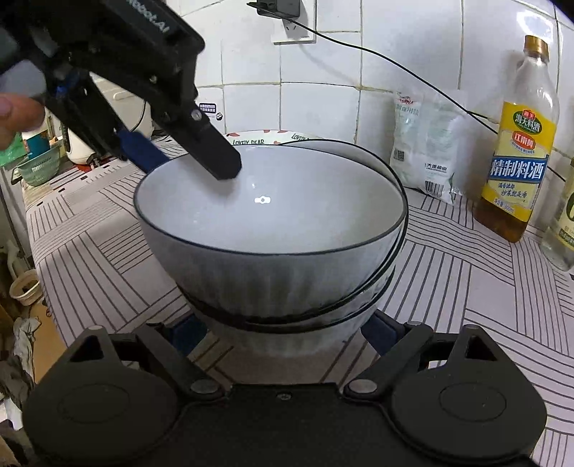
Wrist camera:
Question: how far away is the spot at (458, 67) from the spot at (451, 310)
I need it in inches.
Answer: 12.8 in.

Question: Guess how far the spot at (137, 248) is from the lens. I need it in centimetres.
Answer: 24.1 cm.

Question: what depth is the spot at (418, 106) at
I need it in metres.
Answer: 0.288 m.

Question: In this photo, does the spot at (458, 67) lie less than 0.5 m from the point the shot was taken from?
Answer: Yep.

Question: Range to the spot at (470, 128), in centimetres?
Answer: 28.0 cm.

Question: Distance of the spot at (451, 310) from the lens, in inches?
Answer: 6.8 in.

